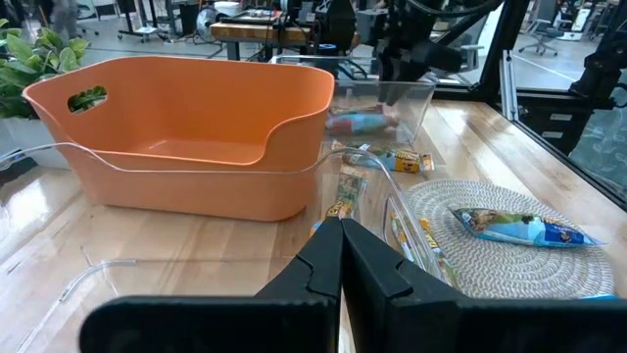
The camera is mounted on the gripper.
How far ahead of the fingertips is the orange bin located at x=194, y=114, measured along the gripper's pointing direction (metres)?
0.349 m
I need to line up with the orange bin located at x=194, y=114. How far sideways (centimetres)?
Left by 18.1 cm
